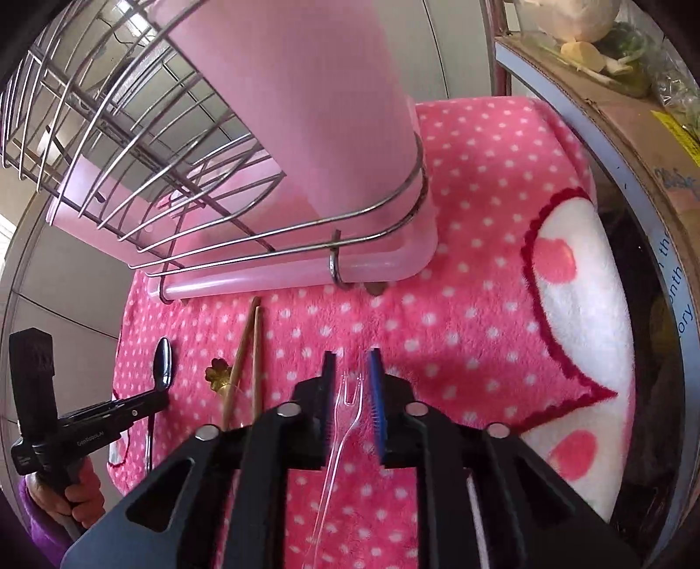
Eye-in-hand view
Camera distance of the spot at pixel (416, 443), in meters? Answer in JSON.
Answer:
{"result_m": 0.070}
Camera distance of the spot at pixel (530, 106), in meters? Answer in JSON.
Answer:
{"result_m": 0.151}
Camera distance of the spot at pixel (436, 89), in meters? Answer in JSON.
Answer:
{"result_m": 0.698}
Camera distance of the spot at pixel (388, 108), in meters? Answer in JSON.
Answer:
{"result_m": 0.072}
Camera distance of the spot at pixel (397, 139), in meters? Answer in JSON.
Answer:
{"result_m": 0.084}
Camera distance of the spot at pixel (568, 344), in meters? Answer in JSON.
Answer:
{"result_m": 0.105}
